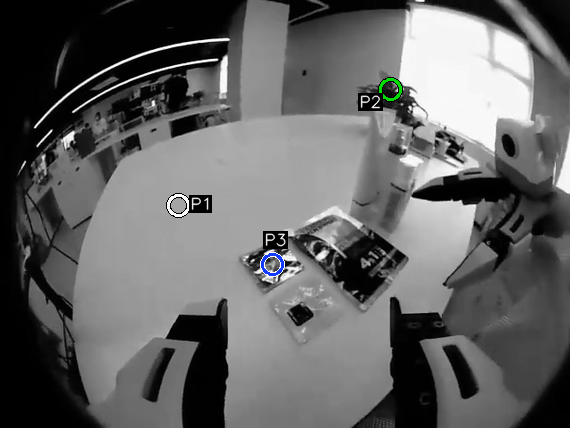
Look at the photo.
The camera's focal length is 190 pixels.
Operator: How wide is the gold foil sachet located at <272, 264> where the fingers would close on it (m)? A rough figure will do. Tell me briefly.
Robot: Looks like 0.06 m.
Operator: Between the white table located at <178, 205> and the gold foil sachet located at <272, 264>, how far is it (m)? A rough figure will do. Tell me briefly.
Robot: 0.24 m
